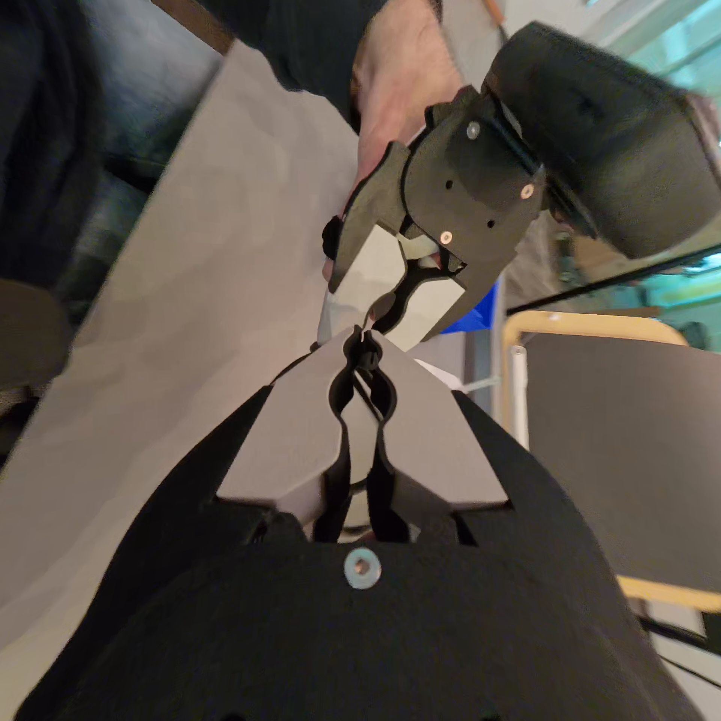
lens-to-surface at (272, 83) distance = 0.5m
closest to lens, the surface at (371, 148) or the surface at (700, 696) = The surface at (371, 148)
closer to viewer the surface at (681, 323) vs the surface at (427, 76) = The surface at (427, 76)
the surface at (620, 310) camera distance = 3.6m
direct distance the surface at (685, 335)–the surface at (620, 310) = 1.6m
